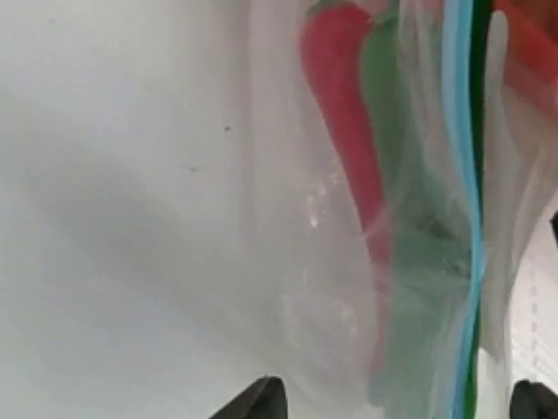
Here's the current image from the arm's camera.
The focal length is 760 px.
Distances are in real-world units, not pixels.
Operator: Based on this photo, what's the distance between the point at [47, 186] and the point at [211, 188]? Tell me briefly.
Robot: ~6.8 cm
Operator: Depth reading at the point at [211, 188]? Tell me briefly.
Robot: Roughly 34.4 cm.
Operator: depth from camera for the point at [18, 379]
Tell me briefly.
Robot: 34.0 cm from the camera.
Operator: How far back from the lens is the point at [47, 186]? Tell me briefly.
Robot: Somewhere near 34.5 cm.
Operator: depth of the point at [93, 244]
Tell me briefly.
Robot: Around 34.3 cm.
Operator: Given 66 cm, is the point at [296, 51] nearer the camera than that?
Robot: Yes
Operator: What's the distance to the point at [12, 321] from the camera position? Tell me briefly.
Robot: Maybe 34.1 cm.
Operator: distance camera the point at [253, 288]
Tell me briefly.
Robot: 34.1 cm or so.
